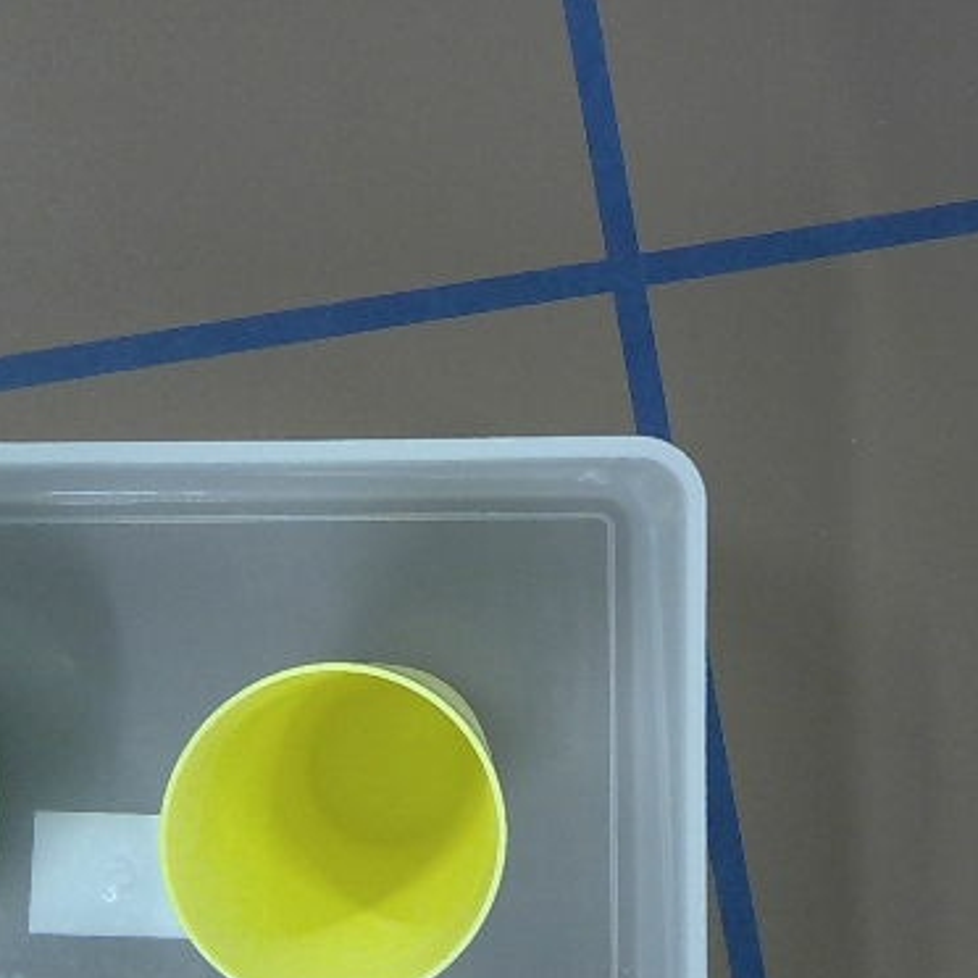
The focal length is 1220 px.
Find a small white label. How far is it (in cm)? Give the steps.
Location: (98, 882)
Endpoints: (106, 933), (109, 812)
Size in pixels = sqrt((109 - 106)^2 + (933 - 812)^2) = 121 px
Physical size: about 3.4 cm
Distance from the camera = focal length * physical size / size in pixels = 1220 * 3.4 / 121 = 34.3 cm
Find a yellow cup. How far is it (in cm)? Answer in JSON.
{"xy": [332, 829], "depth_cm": 34.6}
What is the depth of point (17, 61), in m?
0.362
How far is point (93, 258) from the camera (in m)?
0.360
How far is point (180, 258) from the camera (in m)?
0.361
